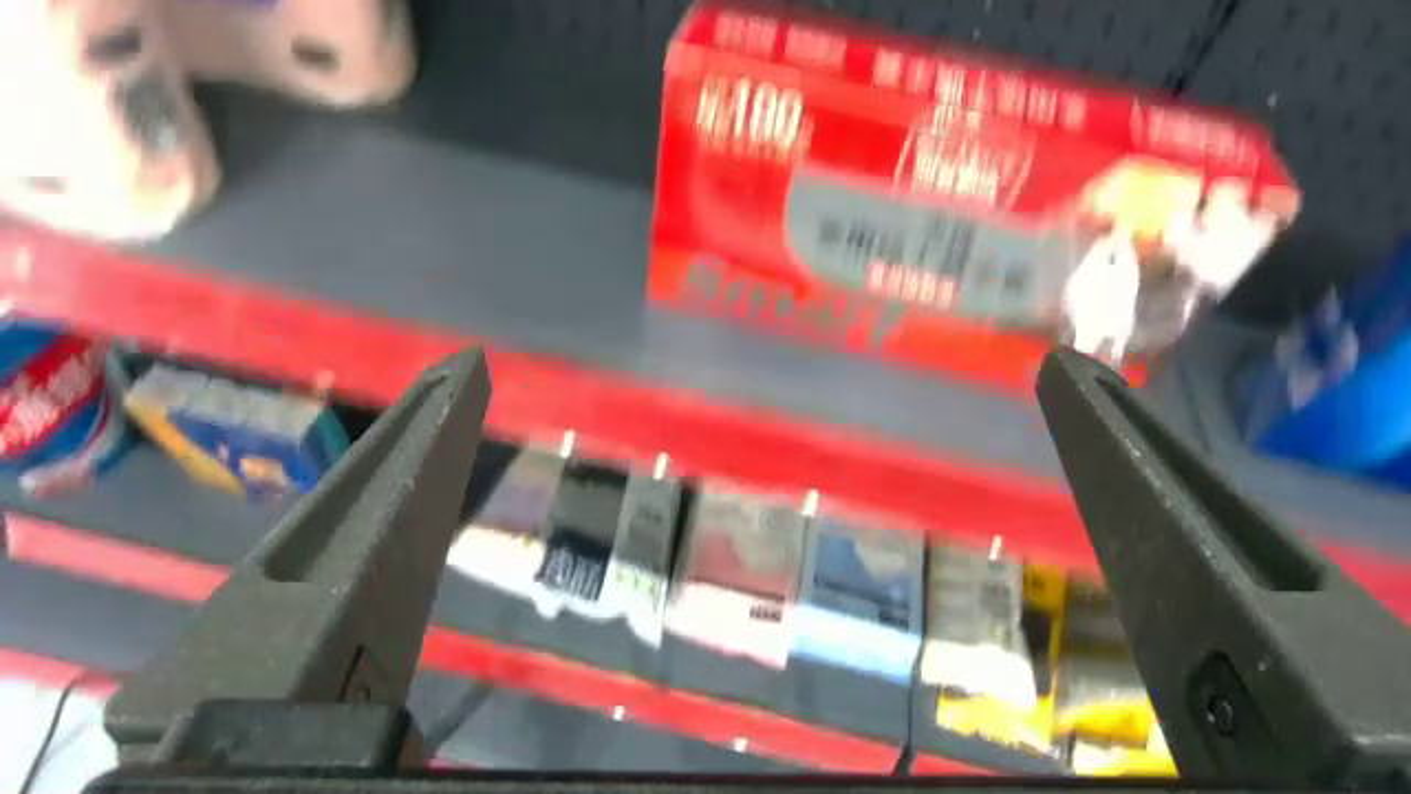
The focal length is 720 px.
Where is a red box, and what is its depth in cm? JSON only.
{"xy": [938, 208], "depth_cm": 29.1}
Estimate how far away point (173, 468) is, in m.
0.737
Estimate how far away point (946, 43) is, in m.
0.488
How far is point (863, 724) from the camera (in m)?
0.668
